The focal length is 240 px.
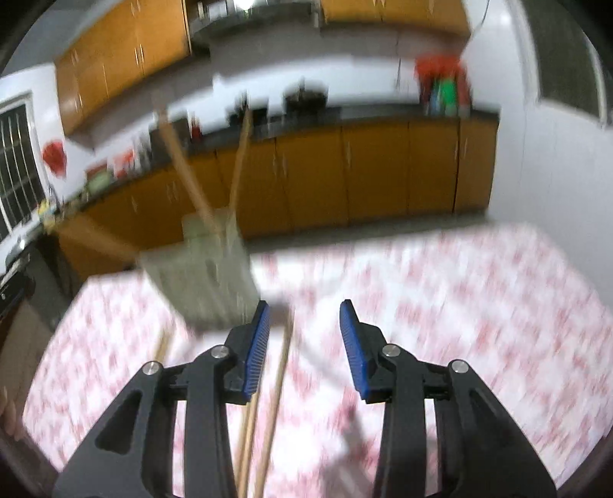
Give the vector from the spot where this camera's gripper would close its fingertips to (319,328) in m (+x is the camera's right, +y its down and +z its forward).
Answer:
(0.018, 0.068, 0.172)

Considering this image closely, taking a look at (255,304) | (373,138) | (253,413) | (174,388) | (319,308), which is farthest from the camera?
(373,138)

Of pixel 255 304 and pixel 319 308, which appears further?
pixel 319 308

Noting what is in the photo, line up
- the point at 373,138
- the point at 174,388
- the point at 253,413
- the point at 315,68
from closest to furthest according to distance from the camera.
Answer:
the point at 174,388, the point at 253,413, the point at 373,138, the point at 315,68

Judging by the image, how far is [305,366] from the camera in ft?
0.84

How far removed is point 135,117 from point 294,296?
2.35 meters

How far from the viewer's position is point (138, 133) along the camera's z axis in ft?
5.26

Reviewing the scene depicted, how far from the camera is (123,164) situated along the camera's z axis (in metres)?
1.64

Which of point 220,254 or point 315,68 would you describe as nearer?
point 220,254

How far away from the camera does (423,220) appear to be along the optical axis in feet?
5.21

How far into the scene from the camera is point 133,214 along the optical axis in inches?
57.80

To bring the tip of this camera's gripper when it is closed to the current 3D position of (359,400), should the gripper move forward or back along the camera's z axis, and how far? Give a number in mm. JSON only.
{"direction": "forward", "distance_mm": 80}

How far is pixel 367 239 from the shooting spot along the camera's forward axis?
1.51 m

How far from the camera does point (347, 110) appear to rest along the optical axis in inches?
58.74

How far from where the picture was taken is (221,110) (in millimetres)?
1576

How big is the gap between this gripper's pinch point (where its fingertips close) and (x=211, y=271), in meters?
0.16

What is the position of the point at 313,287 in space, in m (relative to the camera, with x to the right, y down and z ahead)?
(0.014, 0.059, 0.365)

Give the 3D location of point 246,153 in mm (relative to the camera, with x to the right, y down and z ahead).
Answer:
(-346, -566, 1273)

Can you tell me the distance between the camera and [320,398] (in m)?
0.22

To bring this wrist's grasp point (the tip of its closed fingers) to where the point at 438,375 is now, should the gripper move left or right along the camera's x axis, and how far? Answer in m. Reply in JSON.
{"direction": "right", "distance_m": 0.048}

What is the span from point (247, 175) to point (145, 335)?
1.20 m

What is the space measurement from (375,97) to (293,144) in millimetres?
908

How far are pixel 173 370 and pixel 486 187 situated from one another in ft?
6.45

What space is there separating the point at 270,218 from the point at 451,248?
126.7 cm

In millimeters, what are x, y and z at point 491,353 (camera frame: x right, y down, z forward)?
(232, 130, 203)

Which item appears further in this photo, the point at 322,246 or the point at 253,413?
the point at 322,246

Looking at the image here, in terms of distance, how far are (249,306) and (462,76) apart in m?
2.08
